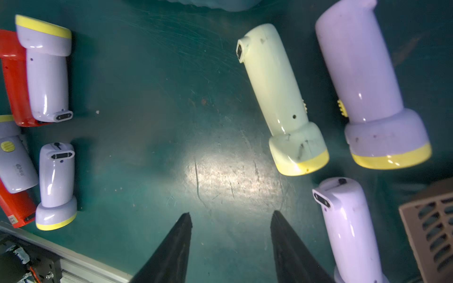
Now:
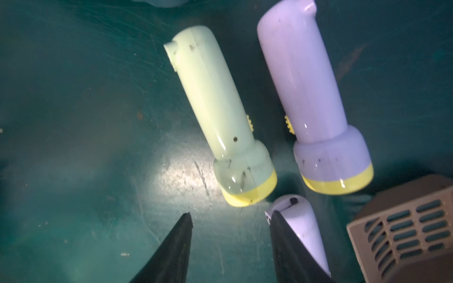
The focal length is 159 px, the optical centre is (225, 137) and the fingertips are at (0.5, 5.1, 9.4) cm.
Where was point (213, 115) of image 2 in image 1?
[274, 96]
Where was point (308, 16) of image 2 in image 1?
[367, 9]
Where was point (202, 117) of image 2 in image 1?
[263, 98]
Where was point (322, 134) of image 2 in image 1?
[377, 114]
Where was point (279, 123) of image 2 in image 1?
[330, 110]
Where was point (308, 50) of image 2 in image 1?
[366, 39]
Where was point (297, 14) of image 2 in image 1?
[357, 8]
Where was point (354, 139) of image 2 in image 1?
[410, 119]
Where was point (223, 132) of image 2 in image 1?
[282, 111]
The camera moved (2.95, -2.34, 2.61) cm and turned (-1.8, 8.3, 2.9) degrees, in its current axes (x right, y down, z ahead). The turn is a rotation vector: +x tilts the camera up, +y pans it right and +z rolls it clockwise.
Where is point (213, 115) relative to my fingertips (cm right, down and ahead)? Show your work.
Match in image 1: (274, 96)
Lens distortion: small
Corrected for the turn = (274, 96) rotated by (1.8, -8.3, -2.9) degrees = (248, 90)
Disparity in x = 248 − 213 = 35 px
Pixels from centre = 248 − 225 = 23 px
Depth = (focal length × move right − pixels from centre × move ahead) / disparity = (159 × 2.95 − 23 × 2.61) / 35 = (469.05 − 60.03) / 35 = 409.02 / 35 = 11.7 cm
Right of the camera = (x − centre x) × depth / focal length = (213 − 225) × 11.7 / 159 = -0.9 cm
Down from the camera = (y − centre y) × depth / focal length = (115 − 137) × 11.7 / 159 = -1.6 cm
From the fingertips = (right, down, depth) − fingertips = (-0.9, -1.6, 11.7) − (0.5, 5.1, 9.4) = (-1.4, -6.7, 2.3) cm
If I closed now, would that point be between the fingertips? no
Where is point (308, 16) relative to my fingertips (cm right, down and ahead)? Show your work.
Match in image 1: (367, 9)
Lens distortion: small
Corrected for the turn = (367, 9) rotated by (1.8, -8.3, -2.9) degrees = (327, 9)
Disparity in x = 327 − 308 = 19 px
Pixels from centre = 327 − 225 = 102 px
Depth = (focal length × move right − pixels from centre × move ahead) / disparity = (159 × 2.95 − 102 × 2.61) / 19 = (469.05 − 266.22) / 19 = 202.83 / 19 = 10.7 cm
Right of the camera ≈ 5.6 cm
Down from the camera ≈ -7.6 cm
From the fingertips = (right, down, depth) − fingertips = (5.6, -7.6, 10.7) − (0.5, 5.1, 9.4) = (5.1, -12.7, 1.3) cm
If I closed now, would that point be between the fingertips? no
